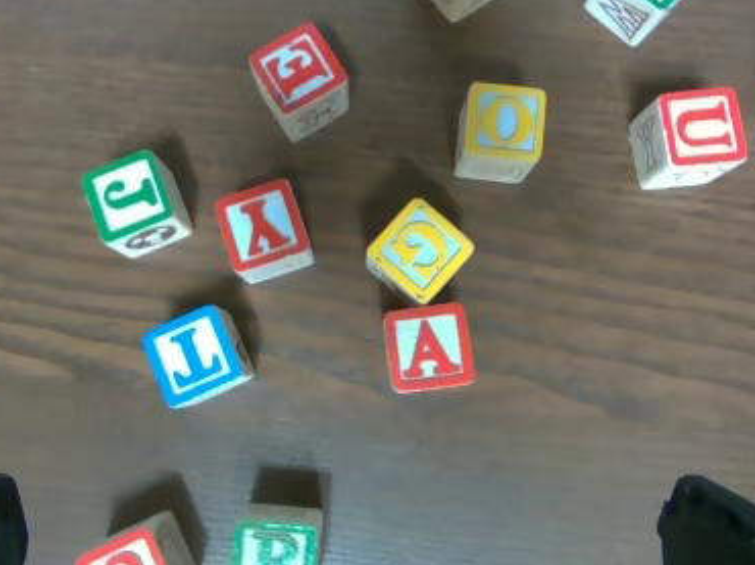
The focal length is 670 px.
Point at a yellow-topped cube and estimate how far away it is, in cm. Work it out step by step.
Location: (421, 249)
Opposite edges: (390, 285), (446, 221)
Size in the image = sqrt((446 - 390)^2 + (285 - 221)^2) = 85 px
Actual size: about 3.2 cm
Distance = focal length * actual size / size in the image = 670 * 3.2 / 85 = 25.2 cm
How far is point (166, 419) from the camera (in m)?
0.272
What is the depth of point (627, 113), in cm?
28.4
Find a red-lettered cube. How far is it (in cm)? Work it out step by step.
Location: (266, 241)
Opposite edges: (225, 245), (300, 220)
Size in the image = sqrt((300 - 225)^2 + (245 - 220)^2) = 79 px
Actual size: about 3.0 cm
Distance = focal length * actual size / size in the image = 670 * 3.0 / 79 = 25.4 cm
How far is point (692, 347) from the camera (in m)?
0.268
